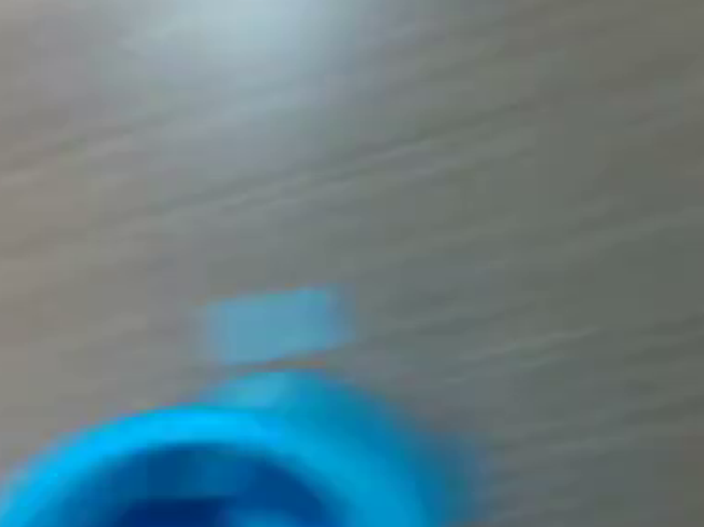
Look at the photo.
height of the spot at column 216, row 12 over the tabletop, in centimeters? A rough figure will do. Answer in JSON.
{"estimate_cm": 0}
